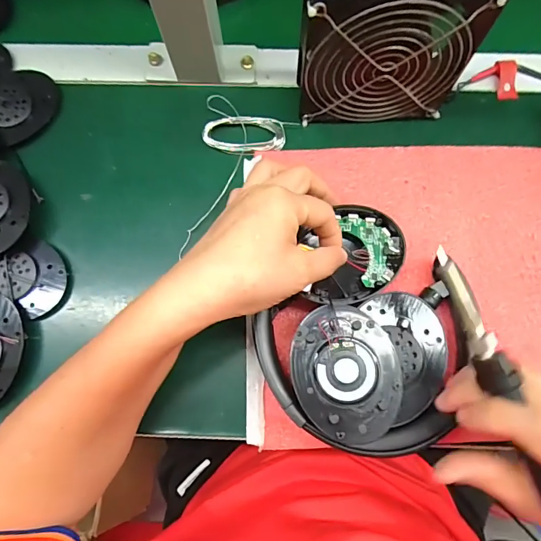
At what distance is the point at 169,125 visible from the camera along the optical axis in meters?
0.341

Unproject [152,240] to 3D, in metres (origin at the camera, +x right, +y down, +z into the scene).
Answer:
(-0.098, -0.025, 0.326)

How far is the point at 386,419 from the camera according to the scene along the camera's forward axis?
248 millimetres

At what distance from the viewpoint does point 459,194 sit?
321 millimetres

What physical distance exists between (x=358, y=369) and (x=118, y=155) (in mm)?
262

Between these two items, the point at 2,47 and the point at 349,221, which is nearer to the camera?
the point at 349,221

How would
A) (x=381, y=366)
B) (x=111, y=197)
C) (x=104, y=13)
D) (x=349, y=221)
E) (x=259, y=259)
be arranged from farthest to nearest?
(x=104, y=13), (x=111, y=197), (x=349, y=221), (x=381, y=366), (x=259, y=259)

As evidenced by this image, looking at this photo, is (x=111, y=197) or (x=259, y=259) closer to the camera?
(x=259, y=259)

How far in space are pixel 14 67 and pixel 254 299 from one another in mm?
331

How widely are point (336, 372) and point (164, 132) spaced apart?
0.808 feet

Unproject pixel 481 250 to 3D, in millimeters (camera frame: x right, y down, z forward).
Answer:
(167, -15, 310)

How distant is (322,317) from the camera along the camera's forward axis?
266 mm

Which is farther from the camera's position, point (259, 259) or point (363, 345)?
point (363, 345)

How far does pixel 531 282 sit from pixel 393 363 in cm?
14.2

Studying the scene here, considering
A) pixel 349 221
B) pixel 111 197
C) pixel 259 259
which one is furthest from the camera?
pixel 111 197

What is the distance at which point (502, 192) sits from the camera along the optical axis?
32.0 centimetres

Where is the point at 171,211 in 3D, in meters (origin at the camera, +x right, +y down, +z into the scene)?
(-0.083, -0.049, 0.329)

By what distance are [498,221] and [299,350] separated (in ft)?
0.648

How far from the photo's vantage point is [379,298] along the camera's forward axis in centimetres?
27.6

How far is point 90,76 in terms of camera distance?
0.359 metres

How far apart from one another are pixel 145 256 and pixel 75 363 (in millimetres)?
116

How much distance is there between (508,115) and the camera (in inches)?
13.89

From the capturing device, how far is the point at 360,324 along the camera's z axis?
26.4cm
